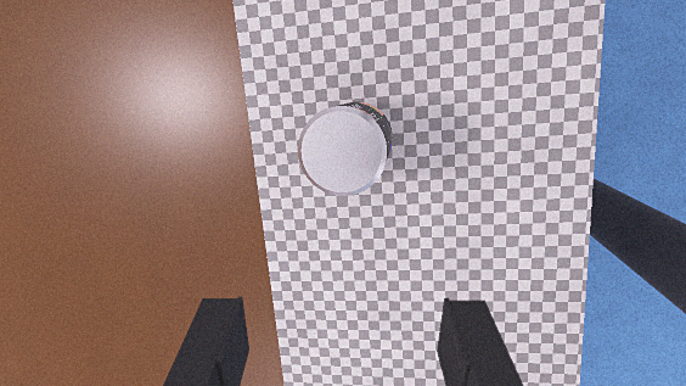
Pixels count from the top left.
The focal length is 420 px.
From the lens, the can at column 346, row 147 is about 34 centimeters away.
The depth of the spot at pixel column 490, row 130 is 43 centimeters.
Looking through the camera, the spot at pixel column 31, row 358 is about 60 centimeters away.
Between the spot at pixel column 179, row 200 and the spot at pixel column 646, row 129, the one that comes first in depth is the spot at pixel column 179, row 200.
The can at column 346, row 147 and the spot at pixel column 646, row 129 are 99 centimeters apart.
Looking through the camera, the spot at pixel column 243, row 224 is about 49 centimeters away.
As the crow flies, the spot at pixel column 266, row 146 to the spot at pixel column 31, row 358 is 48 centimeters.
